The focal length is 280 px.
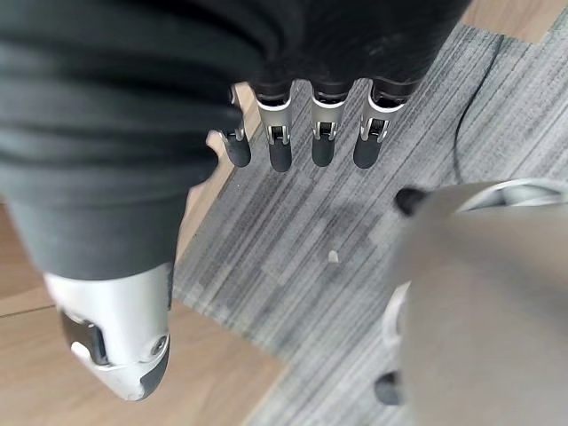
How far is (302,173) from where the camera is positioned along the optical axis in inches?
25.81

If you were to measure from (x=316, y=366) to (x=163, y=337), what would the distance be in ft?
2.152

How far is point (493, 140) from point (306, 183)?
0.364 metres

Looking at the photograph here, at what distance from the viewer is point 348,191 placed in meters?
0.620

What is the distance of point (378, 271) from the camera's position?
23.73 inches

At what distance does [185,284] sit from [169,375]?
27.9 centimetres

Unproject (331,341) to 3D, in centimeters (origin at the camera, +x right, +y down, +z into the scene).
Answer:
(14.1, 26.0, 63.9)

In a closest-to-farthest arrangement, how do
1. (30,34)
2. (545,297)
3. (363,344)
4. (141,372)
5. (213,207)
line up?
1. (30,34)
2. (141,372)
3. (545,297)
4. (363,344)
5. (213,207)

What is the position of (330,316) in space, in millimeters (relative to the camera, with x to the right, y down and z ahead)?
(139, 203, 639)

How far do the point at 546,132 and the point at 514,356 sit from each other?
55.4 centimetres

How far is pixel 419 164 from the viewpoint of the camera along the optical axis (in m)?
0.570

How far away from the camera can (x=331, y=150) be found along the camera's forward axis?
183 millimetres

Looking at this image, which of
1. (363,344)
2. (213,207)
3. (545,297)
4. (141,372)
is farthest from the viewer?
(213,207)

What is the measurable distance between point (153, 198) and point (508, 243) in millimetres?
233

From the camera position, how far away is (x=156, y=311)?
0.072m

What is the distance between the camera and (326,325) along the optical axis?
2.108ft

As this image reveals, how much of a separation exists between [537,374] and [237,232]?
0.615 metres

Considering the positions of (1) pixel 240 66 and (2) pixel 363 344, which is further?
(2) pixel 363 344

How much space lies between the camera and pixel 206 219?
74.2 cm

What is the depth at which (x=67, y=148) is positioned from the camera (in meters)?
0.042

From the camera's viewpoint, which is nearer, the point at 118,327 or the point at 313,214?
the point at 118,327

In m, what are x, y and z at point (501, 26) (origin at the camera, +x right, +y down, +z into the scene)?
(0.388, -0.337, 0.455)

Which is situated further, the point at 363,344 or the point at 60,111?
the point at 363,344
